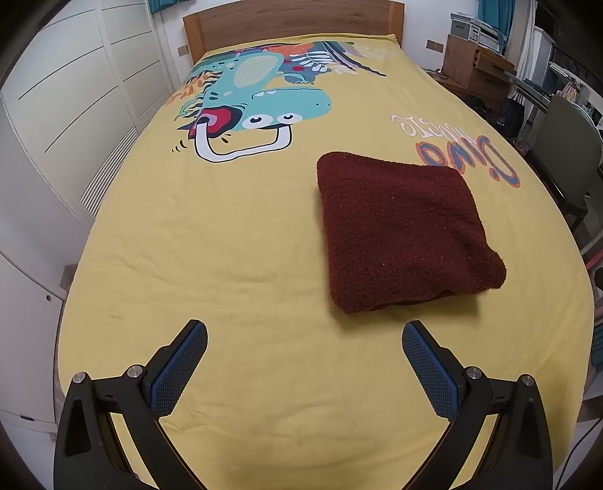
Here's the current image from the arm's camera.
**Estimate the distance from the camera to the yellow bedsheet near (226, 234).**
~341mm

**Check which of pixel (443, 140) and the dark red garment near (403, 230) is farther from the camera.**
Pixel (443, 140)

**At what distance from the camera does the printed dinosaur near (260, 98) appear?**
~623mm

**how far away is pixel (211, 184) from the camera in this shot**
~406mm

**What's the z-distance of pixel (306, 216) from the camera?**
~349mm

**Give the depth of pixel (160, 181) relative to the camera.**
~437mm

